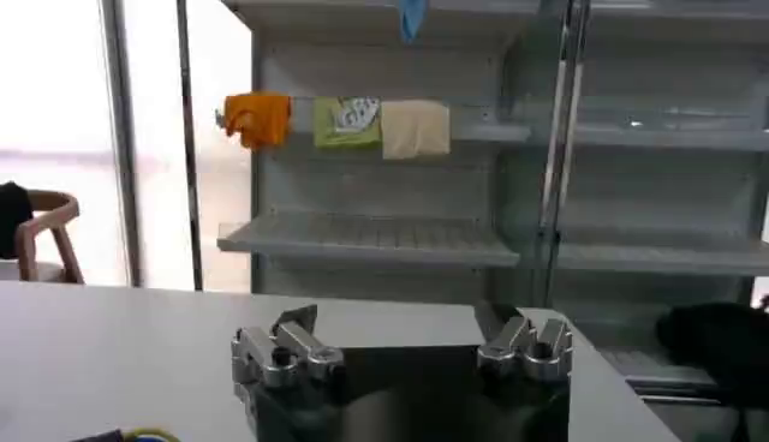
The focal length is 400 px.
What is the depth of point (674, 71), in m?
1.390
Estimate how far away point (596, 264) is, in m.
1.179
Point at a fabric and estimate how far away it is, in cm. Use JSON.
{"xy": [415, 119], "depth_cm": 110.4}
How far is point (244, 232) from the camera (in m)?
1.274
